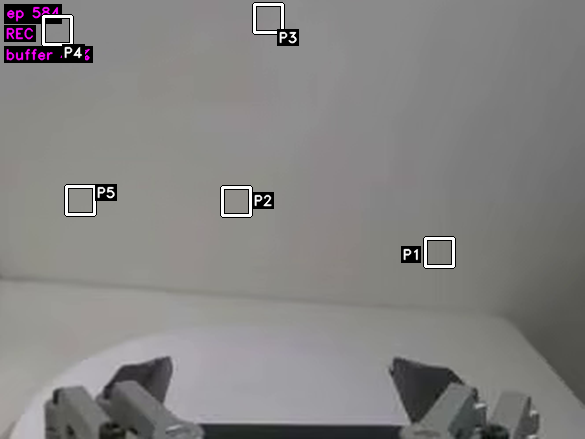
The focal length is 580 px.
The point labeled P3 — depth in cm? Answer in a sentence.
The point labeled P3 has a depth from the camera of 62.0 centimeters.
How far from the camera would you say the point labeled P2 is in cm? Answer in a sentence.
Seen from the camera, the point labeled P2 lies at a depth of 67.0 centimeters.
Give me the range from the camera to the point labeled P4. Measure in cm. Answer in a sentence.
In camera coordinates, the point labeled P4 has a depth of 62.9 centimeters.
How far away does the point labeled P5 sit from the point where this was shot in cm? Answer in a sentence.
The range from the camera to the point labeled P5 is 67.2 centimeters.
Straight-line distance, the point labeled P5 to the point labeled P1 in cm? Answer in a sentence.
The point labeled P1 lies at a distance from the point labeled P5 of about 42.9 centimeters.
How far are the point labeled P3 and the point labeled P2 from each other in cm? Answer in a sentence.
The vector from the point labeled P3 to the point labeled P2 has a length of 20.4 centimeters.
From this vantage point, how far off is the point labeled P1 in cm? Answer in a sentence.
The camera depth at the point labeled P1 is 68.5 centimeters.
